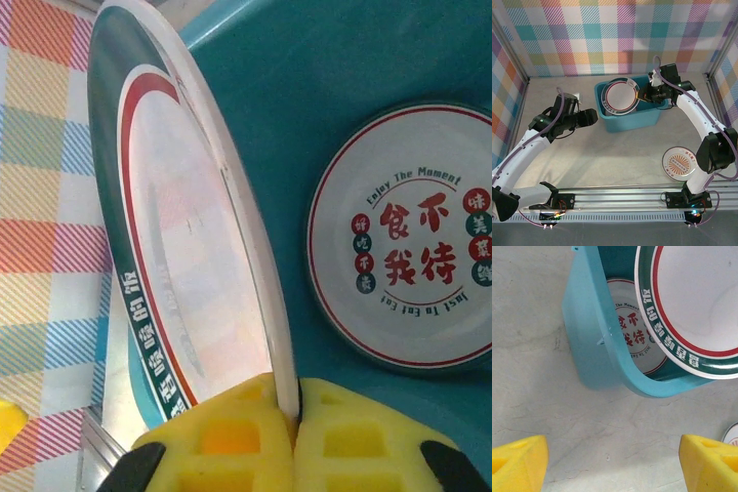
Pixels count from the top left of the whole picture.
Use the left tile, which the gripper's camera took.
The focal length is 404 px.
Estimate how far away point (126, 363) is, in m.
0.649
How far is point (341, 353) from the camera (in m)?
0.308
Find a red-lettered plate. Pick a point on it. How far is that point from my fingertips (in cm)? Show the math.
Where the fingertips would meet: at (291, 399), depth: about 9.3 cm
Red-lettered plate: at (435, 236), depth: about 26.5 cm
Ahead = object depth - fingertip depth = 26.5 - 9.3 = 17.2 cm
Right of the fingertips: about 9.7 cm
Down from the fingertips: about -4.2 cm
Distance = sqrt(ahead^2 + right^2 + down^2) = sqrt(17.2^2 + 9.7^2 + (-4.2)^2) = 20.2 cm
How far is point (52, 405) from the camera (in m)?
0.723
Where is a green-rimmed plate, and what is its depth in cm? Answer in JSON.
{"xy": [183, 267], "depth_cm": 18.2}
